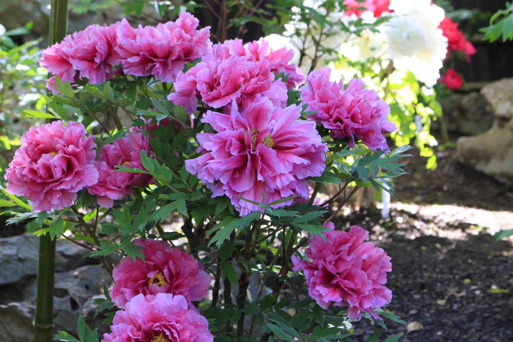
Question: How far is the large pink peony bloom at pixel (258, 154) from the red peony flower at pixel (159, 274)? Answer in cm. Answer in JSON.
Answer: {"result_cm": 27.0}

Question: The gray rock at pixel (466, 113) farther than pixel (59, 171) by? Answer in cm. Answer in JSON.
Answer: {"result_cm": 402.7}

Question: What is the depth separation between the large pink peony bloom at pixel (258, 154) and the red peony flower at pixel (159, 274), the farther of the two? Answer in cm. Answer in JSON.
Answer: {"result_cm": 14.8}

